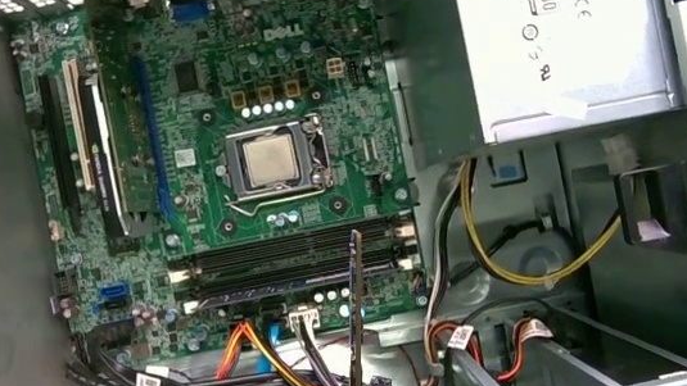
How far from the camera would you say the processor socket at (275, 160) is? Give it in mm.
It's 339 mm away.

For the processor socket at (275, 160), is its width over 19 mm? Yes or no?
yes

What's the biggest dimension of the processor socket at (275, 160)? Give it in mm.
Probably 68 mm.

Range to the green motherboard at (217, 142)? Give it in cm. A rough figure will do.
Depth: 34 cm.

